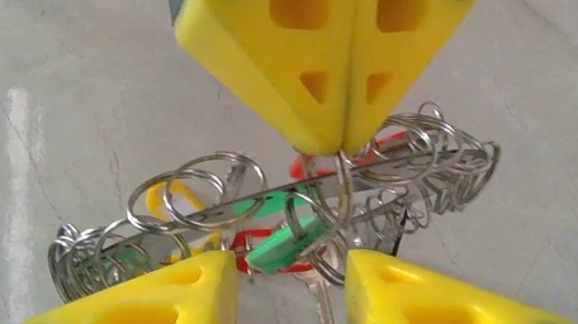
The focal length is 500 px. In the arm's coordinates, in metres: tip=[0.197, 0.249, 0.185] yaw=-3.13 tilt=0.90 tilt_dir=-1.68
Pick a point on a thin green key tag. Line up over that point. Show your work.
Thin green key tag: pixel (280, 249)
Where the gripper would land: (239, 302)
Offset right in the image: about 0.001 m
Offset up in the image: about 0.008 m
Image right, in the arm's axes = (cos(yaw), sin(yaw)) = (cos(-3.13), sin(-3.13)) = (-1.000, -0.012)
Image up, in the arm's axes = (-sin(yaw), cos(yaw)) = (0.012, -1.000)
Move = offset right * image right + offset up * image up = 0.001 * (-1.000, -0.012) + 0.008 * (0.012, -1.000) = (-0.001, -0.008) m
Goal = tip + move = (0.197, 0.249) + (-0.001, -0.008) = (0.196, 0.241) m
Distance to move = sqrt((-0.001)^2 + (-0.008)^2) = 0.008 m
Lined up already (within 0.02 m)? 0.008 < 0.02, so yes
